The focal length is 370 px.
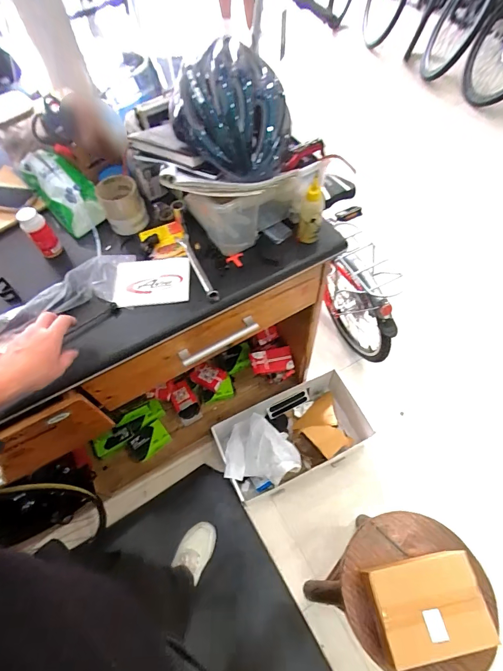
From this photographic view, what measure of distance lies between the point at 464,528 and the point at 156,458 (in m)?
1.23

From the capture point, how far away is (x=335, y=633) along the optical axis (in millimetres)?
1139

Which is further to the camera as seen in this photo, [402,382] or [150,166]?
[402,382]

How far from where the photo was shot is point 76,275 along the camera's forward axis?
26.68 inches

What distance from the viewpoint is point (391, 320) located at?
117.9 centimetres

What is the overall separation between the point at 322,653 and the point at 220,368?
0.95 meters

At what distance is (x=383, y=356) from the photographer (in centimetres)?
141.1

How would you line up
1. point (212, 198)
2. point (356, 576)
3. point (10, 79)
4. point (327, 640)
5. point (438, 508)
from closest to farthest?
point (212, 198) → point (356, 576) → point (327, 640) → point (438, 508) → point (10, 79)

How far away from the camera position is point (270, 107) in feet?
2.12

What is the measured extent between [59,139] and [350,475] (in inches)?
52.26

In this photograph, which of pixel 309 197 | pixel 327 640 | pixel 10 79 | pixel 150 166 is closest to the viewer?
pixel 309 197

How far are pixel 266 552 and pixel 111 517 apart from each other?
0.58m

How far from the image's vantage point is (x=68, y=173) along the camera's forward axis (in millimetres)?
783

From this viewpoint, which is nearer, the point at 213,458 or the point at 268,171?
the point at 268,171

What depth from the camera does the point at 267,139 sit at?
671mm

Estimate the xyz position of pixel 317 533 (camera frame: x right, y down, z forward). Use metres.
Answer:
(0.233, 0.697, 1.285)

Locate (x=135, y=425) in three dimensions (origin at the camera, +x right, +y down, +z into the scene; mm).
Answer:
(-425, 333, 1345)

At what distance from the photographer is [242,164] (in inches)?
23.89

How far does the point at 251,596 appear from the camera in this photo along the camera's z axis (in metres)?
1.21

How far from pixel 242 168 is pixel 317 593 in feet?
3.75

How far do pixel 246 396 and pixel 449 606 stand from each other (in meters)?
0.85

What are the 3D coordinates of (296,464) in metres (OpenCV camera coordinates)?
(0.143, 0.411, 1.162)

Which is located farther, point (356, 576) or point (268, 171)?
point (356, 576)
